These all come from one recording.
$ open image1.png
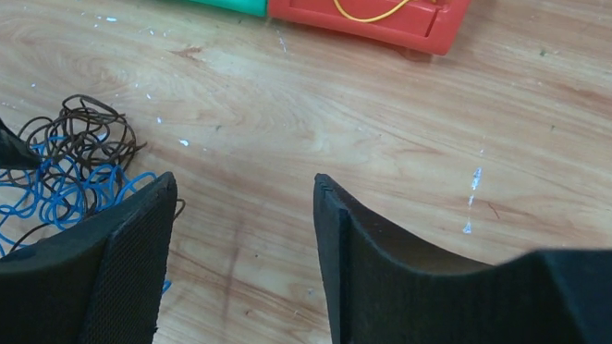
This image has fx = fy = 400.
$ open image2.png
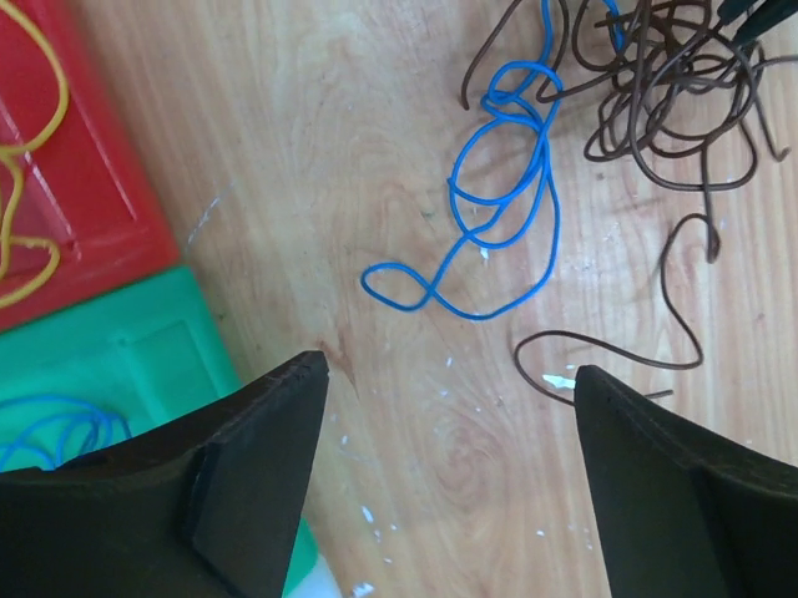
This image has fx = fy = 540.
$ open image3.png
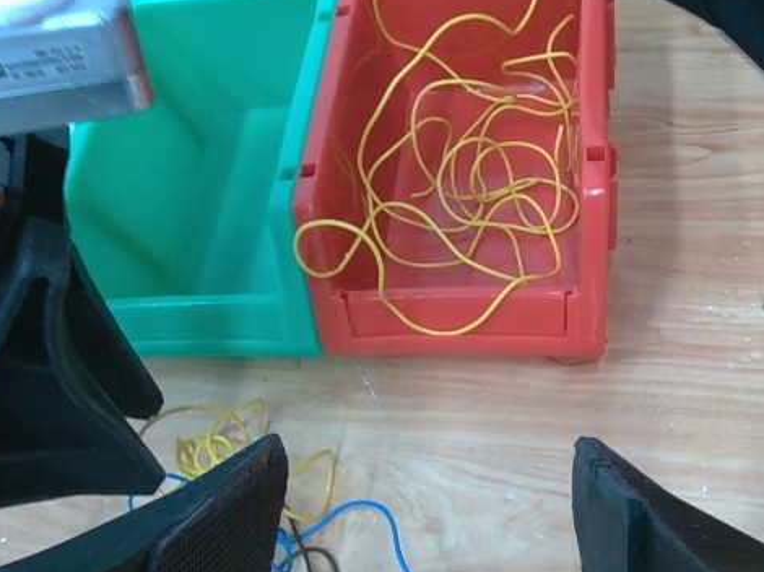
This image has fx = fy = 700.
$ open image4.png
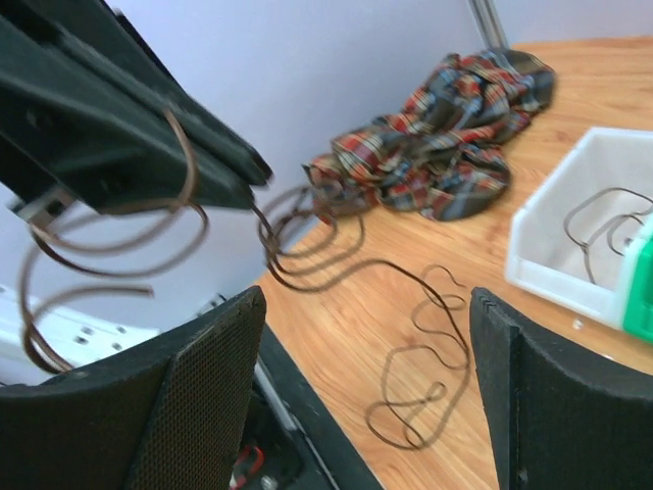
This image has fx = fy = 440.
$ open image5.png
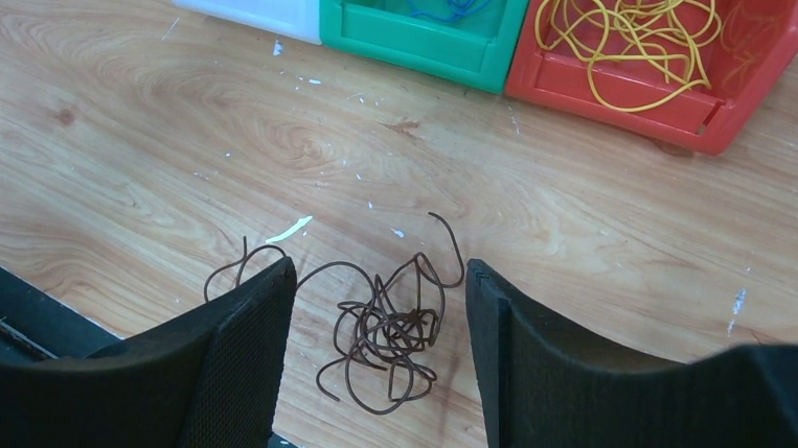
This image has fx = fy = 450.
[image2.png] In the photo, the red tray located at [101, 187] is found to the left of the gripper.
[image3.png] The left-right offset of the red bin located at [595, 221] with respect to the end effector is 5.5 cm right.
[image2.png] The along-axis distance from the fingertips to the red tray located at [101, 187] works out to 3.8 cm.
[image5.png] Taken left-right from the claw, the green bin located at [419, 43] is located 1.7 cm right.
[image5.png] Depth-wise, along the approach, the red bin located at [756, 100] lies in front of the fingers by 9.9 cm.
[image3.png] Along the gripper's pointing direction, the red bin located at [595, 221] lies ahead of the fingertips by 12.1 cm.
